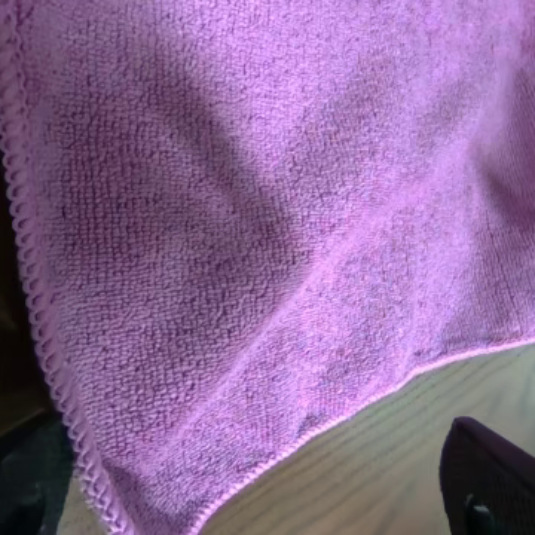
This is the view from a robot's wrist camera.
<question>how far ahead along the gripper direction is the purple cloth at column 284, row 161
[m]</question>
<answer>0.069 m.</answer>
